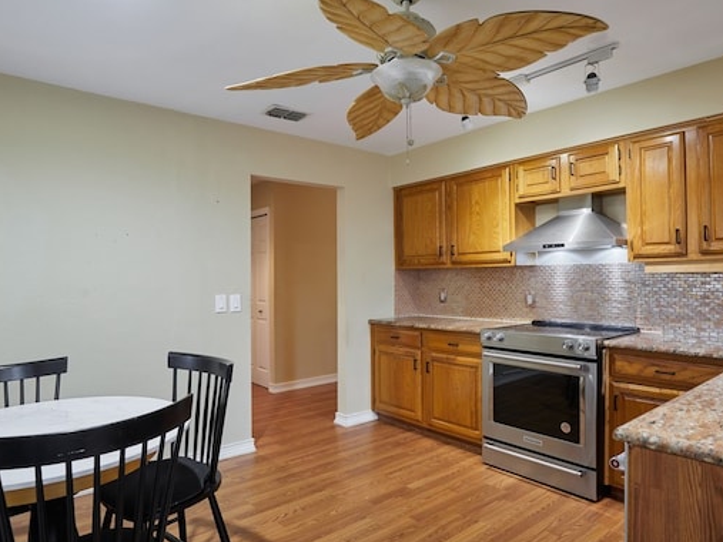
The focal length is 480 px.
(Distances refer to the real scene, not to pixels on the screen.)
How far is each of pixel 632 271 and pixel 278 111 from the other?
2.70 m

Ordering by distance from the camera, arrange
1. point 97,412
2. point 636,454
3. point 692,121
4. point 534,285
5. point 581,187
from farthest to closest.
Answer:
point 534,285, point 581,187, point 692,121, point 97,412, point 636,454

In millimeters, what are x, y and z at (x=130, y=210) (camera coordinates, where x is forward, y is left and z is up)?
(3183, 1530, 400)

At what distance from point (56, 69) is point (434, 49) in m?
2.25

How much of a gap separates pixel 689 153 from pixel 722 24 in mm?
698

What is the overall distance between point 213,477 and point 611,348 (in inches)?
87.2

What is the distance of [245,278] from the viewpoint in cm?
370

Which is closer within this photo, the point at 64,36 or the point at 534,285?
the point at 64,36

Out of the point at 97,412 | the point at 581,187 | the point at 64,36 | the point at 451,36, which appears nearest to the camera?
the point at 451,36

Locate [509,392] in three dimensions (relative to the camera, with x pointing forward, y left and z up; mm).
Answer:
(3229, -993, -819)

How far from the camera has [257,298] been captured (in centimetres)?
607

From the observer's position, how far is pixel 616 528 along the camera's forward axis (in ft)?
8.07

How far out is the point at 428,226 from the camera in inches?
171

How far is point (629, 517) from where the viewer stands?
1195mm

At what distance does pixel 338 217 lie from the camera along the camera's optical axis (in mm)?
4422

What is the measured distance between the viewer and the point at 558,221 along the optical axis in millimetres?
3483

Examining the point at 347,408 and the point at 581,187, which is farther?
the point at 347,408

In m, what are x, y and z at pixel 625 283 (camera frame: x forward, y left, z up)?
(3.37, -1.83, -0.09)

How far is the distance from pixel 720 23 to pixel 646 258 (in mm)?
1281

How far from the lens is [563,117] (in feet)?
11.0

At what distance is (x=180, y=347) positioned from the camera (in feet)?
11.0

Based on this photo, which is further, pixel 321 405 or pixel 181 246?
pixel 321 405

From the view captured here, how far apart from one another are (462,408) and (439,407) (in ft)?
0.74
